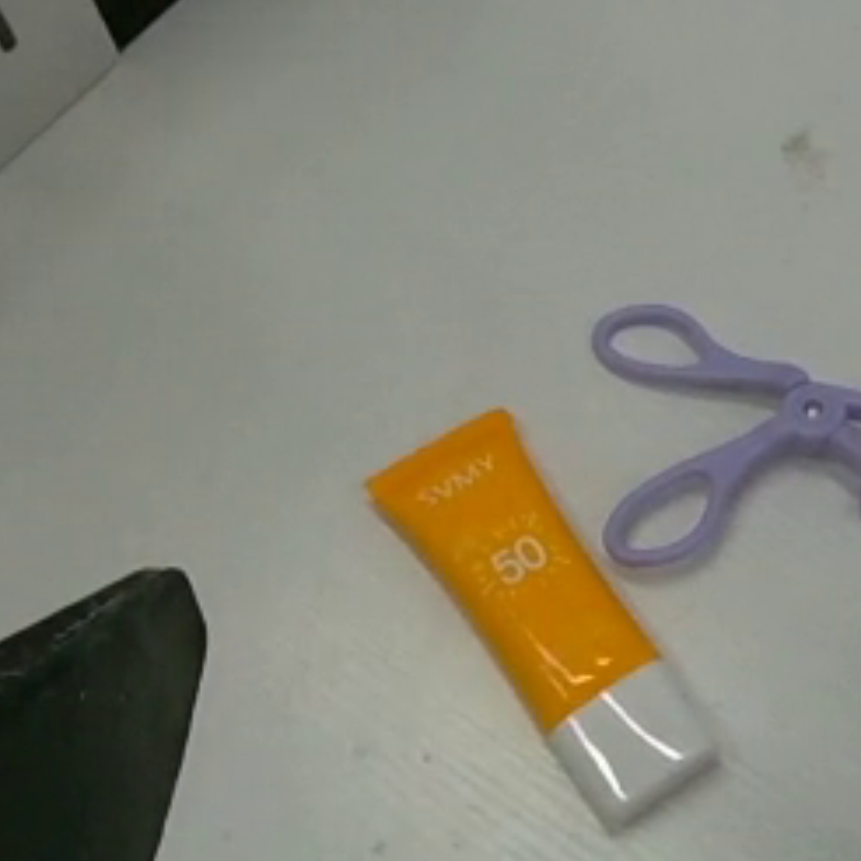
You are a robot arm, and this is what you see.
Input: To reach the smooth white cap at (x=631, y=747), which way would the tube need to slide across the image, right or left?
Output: Right
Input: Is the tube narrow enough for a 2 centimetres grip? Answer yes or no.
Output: No
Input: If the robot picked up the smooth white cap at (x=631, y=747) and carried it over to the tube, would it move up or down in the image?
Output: Up
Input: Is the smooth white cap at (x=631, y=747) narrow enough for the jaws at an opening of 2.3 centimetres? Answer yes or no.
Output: No
